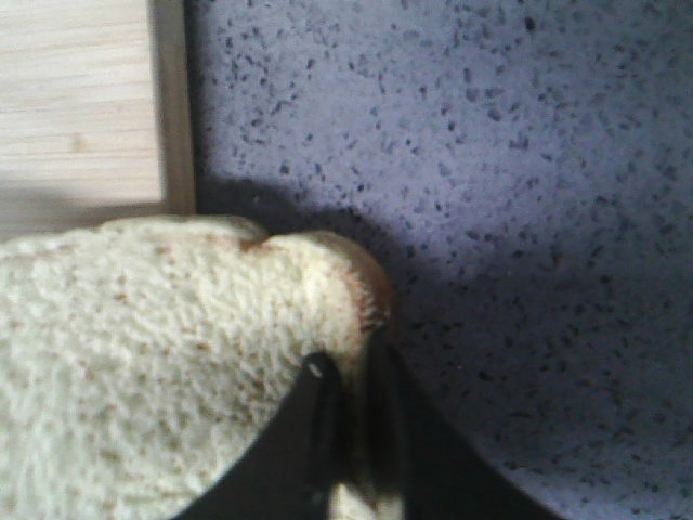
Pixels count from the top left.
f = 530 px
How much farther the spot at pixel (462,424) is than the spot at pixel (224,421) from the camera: 2.2 cm.
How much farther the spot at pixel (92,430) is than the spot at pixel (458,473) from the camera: 5.4 cm.
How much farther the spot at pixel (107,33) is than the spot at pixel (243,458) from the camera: 5.5 cm.
